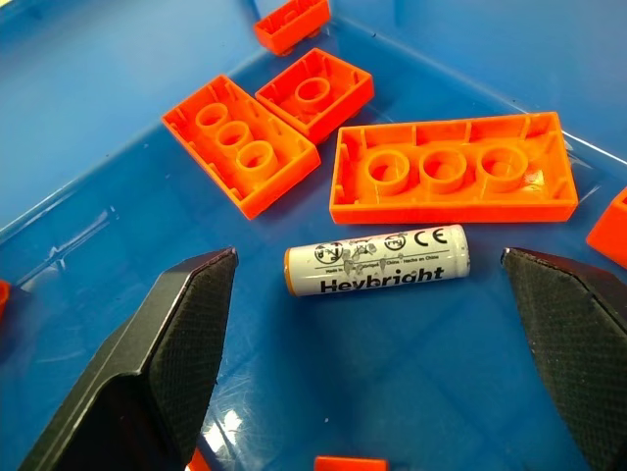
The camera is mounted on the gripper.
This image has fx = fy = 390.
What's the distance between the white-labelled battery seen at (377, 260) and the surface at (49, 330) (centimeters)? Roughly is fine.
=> The distance is about 12 cm.
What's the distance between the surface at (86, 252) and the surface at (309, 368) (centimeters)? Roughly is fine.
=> The distance is about 10 cm.
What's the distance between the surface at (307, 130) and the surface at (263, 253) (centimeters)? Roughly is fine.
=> The distance is about 5 cm.
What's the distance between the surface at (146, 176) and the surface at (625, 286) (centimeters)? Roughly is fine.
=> The distance is about 15 cm.
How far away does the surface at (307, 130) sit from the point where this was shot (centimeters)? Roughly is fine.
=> The camera is 13 cm from the surface at (307, 130).
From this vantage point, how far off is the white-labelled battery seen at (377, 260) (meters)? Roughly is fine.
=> Maybe 0.10 m.
